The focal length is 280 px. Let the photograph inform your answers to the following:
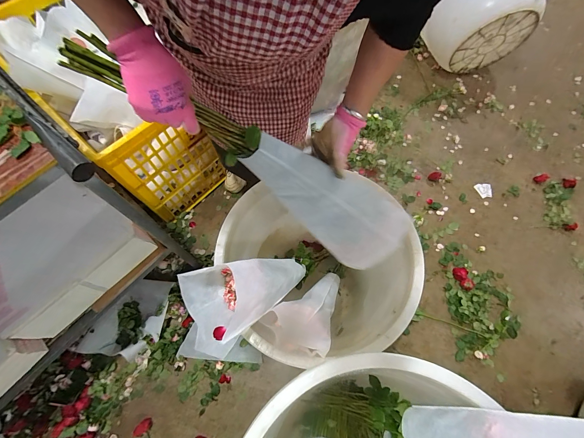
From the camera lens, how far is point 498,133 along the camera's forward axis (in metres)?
1.42

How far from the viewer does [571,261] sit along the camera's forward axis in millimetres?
1124

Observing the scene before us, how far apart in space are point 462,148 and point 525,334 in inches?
33.14

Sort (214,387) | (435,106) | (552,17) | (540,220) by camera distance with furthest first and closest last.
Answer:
(552,17) → (435,106) → (540,220) → (214,387)

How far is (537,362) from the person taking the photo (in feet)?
3.25

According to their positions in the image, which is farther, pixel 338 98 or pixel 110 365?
pixel 338 98

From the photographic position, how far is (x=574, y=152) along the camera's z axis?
1.32 metres

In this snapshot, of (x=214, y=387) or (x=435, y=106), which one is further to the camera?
(x=435, y=106)

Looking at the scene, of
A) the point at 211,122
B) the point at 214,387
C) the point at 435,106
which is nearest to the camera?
the point at 211,122

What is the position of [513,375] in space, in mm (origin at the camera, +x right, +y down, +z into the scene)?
(769, 544, 976)

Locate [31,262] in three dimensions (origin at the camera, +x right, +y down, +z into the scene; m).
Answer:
(-0.677, 0.111, 0.730)

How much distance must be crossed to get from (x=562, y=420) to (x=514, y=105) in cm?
157.4

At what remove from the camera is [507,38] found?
4.416 feet

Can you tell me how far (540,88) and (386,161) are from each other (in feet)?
3.22

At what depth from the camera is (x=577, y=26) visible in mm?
1725

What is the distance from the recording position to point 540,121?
4.604 feet

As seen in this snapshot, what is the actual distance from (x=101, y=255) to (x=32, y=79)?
2.295ft

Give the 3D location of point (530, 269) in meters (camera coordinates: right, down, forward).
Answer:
(0.956, 0.201, 1.126)

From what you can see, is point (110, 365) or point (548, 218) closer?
point (110, 365)

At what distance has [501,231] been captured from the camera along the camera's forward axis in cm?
118.9

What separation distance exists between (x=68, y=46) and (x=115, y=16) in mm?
72

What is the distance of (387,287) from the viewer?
0.89 m

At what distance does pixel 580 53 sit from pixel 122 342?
2755 millimetres
